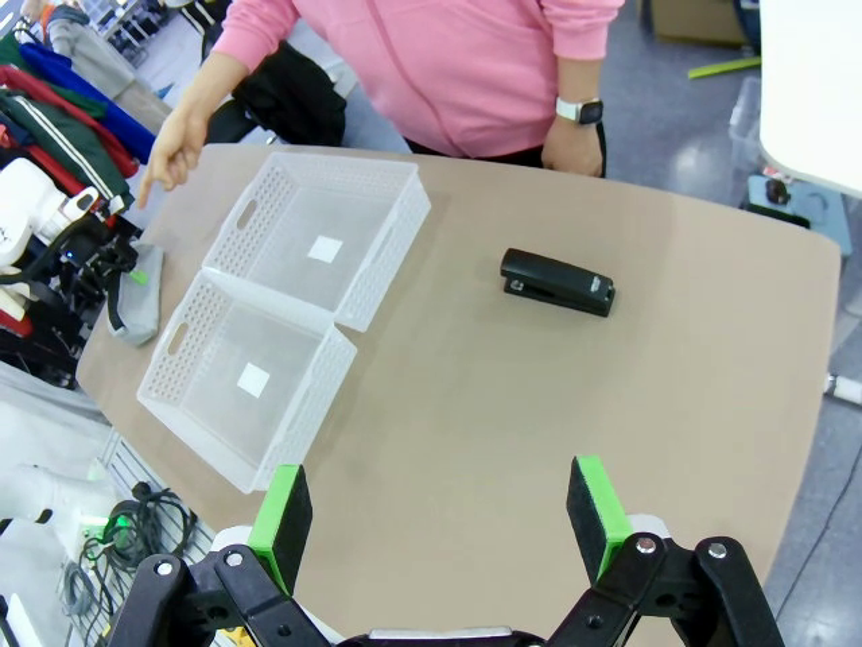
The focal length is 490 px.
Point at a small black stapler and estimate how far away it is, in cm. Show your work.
Pixel: (536, 276)
Opposite edges: (501, 268), (612, 296)
Size in the image = sqrt((612 - 501)**2 + (296 - 268)**2) = 114 px
Physical size ~ 11.5 cm
Depth = focal length * physical size / size in the image = 490 * 11.5 / 114 = 49.4 cm
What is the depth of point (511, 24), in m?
0.491
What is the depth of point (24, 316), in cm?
150.9
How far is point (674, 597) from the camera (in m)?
0.086
